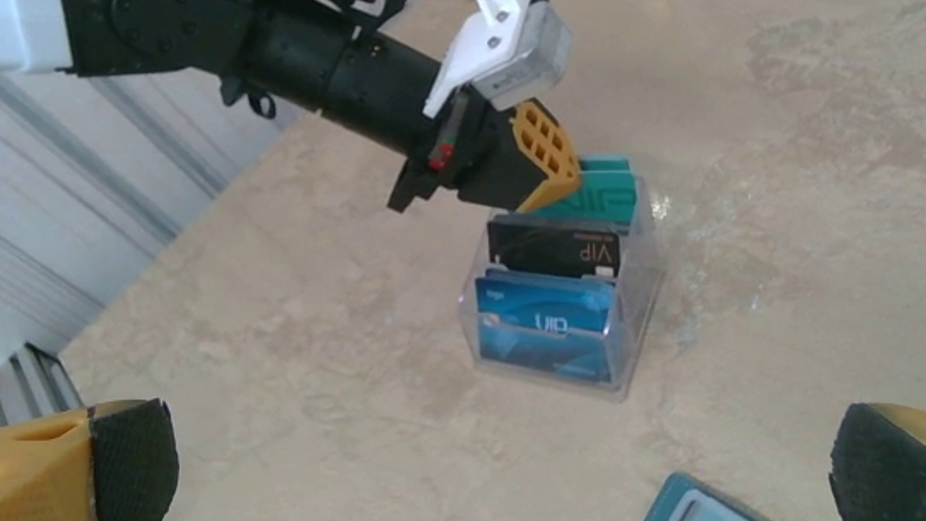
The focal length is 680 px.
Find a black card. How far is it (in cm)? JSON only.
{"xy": [545, 250], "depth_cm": 41.5}
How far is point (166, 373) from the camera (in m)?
0.578
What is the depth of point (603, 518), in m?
0.349
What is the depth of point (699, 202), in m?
0.458
